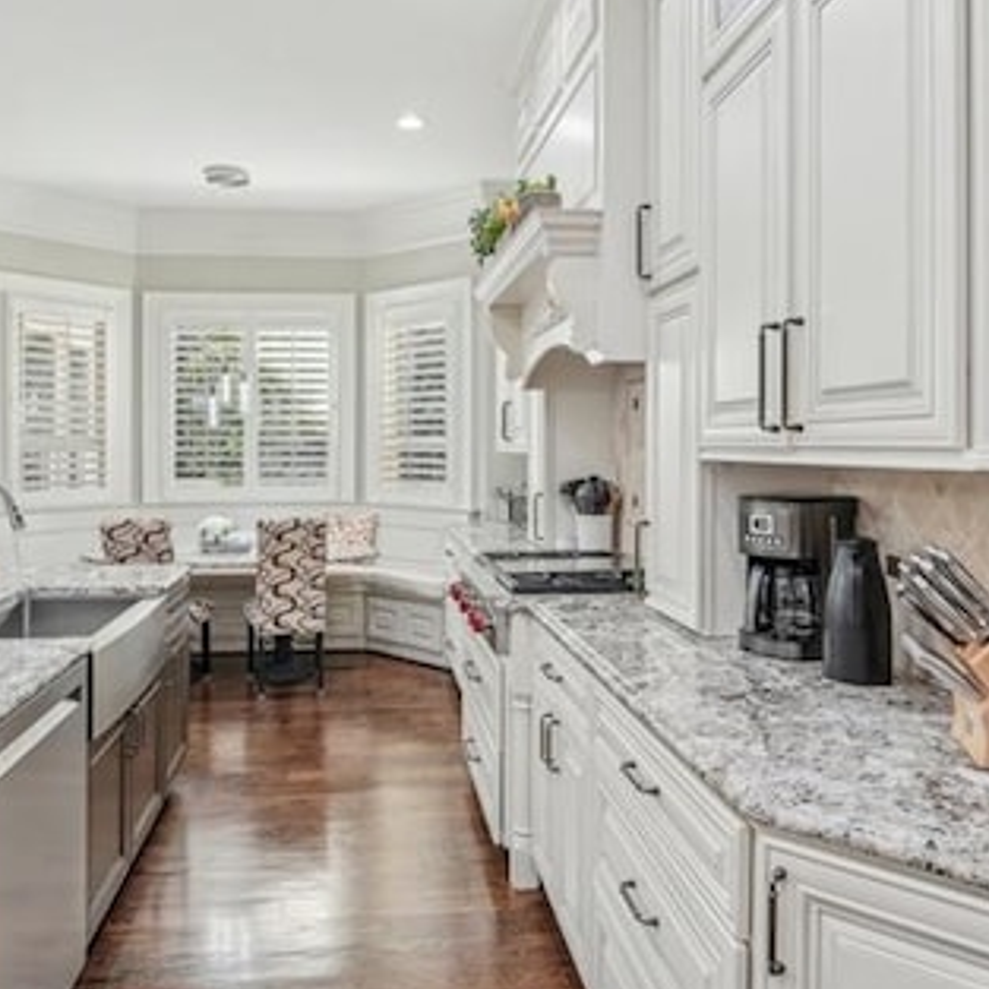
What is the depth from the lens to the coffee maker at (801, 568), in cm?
211.9
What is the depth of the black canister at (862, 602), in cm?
188.1
